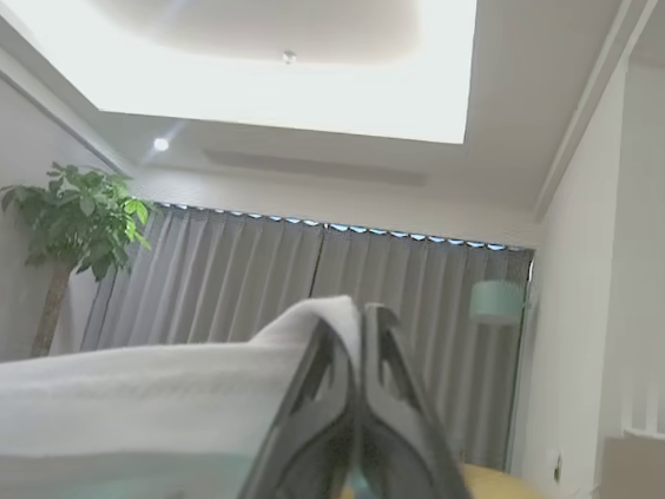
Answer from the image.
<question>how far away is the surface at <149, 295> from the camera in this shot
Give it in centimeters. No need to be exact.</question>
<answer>413 centimeters</answer>
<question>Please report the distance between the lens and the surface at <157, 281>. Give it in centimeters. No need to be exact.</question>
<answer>416 centimeters</answer>
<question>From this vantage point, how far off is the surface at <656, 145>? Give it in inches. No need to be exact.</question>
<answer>76 inches</answer>
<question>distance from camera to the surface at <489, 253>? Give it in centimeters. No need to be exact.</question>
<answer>389 centimeters</answer>
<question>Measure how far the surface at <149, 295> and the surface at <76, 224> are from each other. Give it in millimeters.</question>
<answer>859 millimeters</answer>
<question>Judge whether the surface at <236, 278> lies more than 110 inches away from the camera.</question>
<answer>Yes</answer>
